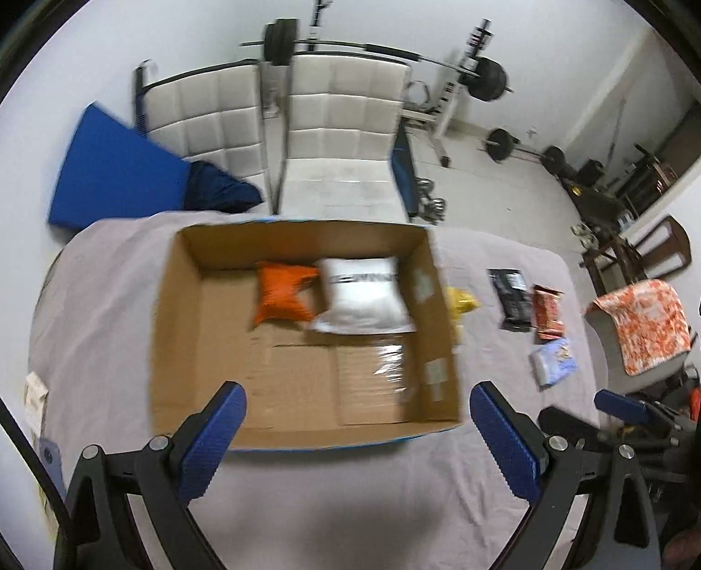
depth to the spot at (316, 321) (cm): 35
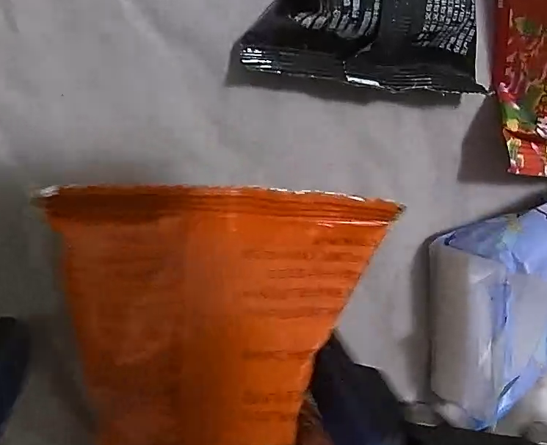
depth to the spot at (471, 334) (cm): 14
